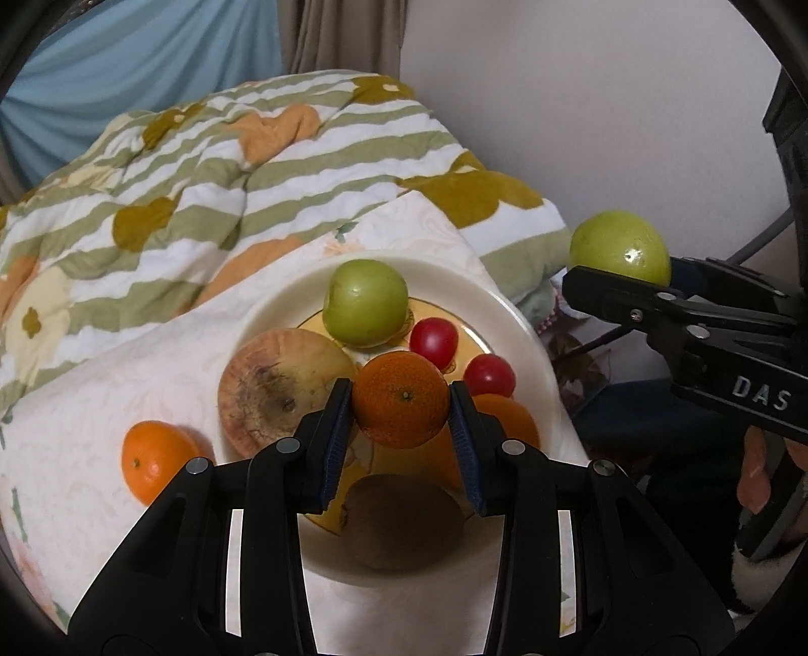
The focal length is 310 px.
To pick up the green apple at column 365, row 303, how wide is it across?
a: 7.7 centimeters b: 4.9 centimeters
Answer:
b
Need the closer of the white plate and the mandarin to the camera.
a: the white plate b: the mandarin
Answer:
b
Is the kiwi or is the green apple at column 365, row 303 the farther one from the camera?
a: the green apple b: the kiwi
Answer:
a
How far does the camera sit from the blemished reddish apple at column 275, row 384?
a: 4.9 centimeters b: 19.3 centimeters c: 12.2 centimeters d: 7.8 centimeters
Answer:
c
